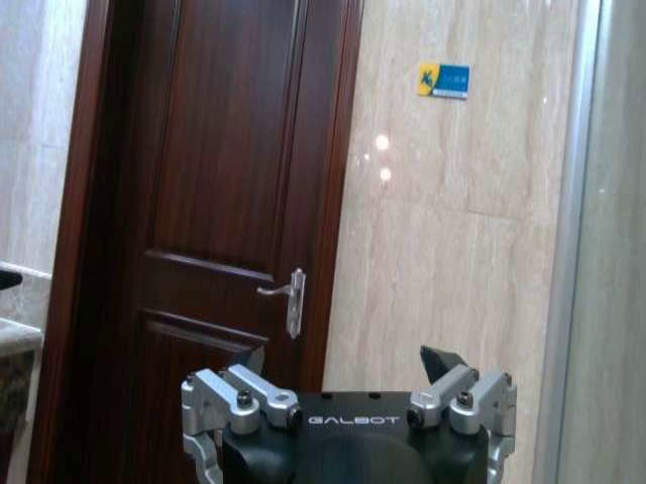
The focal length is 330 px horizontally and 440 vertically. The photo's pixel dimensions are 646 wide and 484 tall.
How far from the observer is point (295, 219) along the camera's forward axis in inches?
37.33

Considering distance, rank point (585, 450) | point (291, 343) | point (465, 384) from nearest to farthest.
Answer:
1. point (465, 384)
2. point (585, 450)
3. point (291, 343)

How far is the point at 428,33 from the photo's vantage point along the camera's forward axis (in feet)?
2.721

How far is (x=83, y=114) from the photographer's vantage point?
0.945m

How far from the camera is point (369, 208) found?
821mm

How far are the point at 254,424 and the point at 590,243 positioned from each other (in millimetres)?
832

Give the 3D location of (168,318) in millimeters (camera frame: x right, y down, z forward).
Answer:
(-477, 162, 985)

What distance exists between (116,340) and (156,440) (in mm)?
262

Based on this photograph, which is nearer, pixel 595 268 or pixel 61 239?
pixel 595 268

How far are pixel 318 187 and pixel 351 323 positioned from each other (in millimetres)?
315

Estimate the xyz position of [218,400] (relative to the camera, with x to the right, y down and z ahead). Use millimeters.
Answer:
(-44, 48, 135)

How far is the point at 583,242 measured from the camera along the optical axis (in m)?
0.701

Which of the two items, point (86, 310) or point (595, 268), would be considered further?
point (86, 310)

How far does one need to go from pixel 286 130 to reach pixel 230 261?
1.100ft

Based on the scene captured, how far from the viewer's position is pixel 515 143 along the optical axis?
0.777 meters

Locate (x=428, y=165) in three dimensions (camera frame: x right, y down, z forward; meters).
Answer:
(0.253, -0.150, 0.806)

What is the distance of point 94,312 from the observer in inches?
38.91

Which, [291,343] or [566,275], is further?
[291,343]

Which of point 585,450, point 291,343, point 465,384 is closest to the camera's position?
point 465,384

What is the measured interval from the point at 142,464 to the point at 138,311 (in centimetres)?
34.6

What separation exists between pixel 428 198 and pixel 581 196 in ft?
1.057

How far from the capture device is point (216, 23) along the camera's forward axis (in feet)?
3.364

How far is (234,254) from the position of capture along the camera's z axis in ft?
3.179
